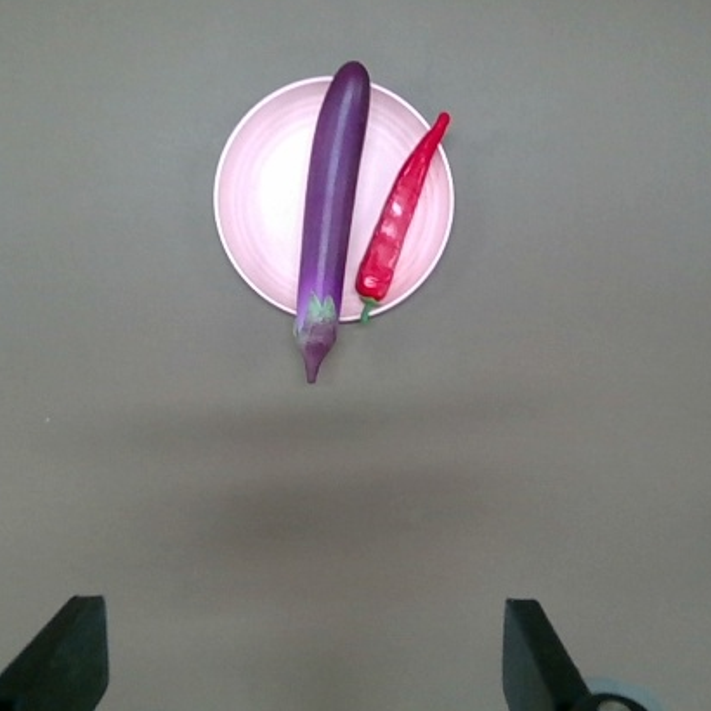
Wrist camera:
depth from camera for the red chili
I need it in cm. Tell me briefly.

Depth: 56.0 centimeters.

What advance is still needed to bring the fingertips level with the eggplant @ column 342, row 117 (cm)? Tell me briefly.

The eggplant: 37.9 centimeters.

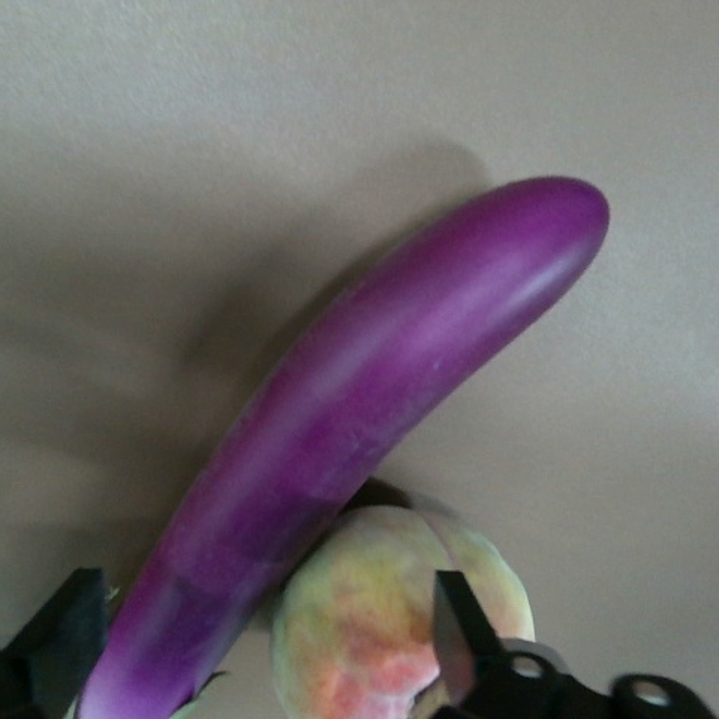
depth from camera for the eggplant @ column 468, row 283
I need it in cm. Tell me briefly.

Depth: 13.8 centimeters.

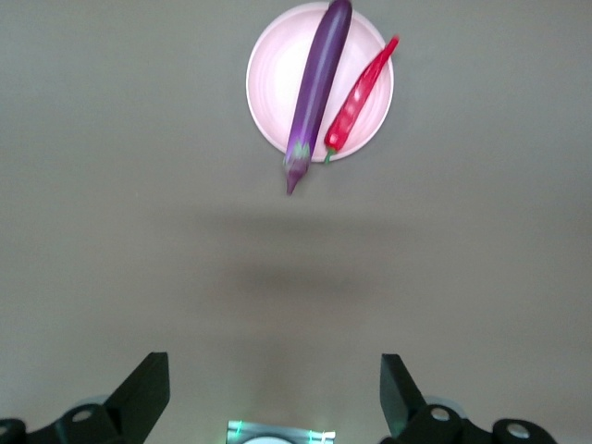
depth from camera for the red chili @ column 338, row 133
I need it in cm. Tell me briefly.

Depth: 49.0 centimeters.

